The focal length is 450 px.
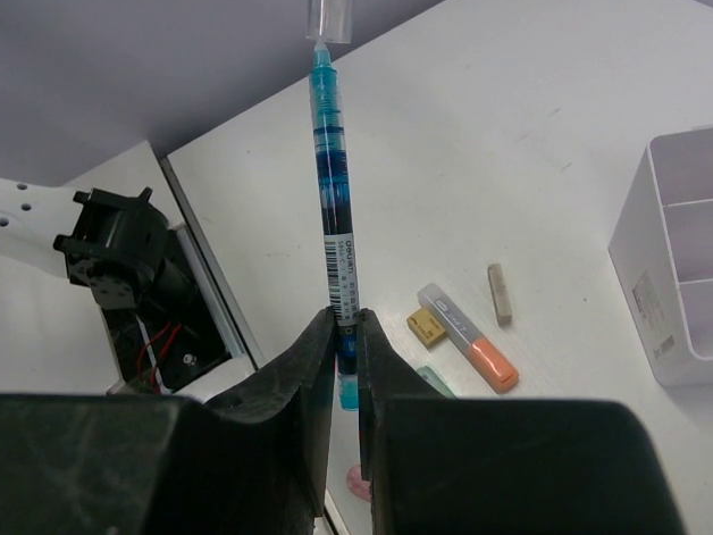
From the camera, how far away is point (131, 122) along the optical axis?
63.5 centimetres

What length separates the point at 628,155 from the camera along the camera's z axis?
1.536 ft

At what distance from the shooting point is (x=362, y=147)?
1.847 feet

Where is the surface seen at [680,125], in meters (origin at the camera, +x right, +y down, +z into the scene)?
(0.353, -0.154, 0.472)

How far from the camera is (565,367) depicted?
14.69 inches

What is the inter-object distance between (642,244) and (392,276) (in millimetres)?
221

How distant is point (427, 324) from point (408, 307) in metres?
0.032

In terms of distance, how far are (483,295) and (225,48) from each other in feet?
1.636

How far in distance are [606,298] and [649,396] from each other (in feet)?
0.294

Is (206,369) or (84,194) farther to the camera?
(206,369)

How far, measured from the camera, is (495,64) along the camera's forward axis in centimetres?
58.7

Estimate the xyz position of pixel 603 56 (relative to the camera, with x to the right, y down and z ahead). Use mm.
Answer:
(313, -267, 551)

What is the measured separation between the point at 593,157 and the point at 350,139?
0.943 ft

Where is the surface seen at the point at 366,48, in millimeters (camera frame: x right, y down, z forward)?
(15, -332, 670)

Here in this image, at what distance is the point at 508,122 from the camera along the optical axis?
0.530 metres

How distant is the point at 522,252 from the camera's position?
1.438 ft

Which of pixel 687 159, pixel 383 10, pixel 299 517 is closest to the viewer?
pixel 299 517

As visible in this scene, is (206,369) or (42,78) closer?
(206,369)

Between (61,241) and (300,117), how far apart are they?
1.178 ft

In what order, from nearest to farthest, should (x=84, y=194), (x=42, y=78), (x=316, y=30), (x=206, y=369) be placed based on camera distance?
1. (x=316, y=30)
2. (x=84, y=194)
3. (x=206, y=369)
4. (x=42, y=78)

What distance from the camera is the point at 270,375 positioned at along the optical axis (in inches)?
3.58

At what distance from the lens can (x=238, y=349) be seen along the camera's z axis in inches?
17.85

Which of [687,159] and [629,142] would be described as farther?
[629,142]
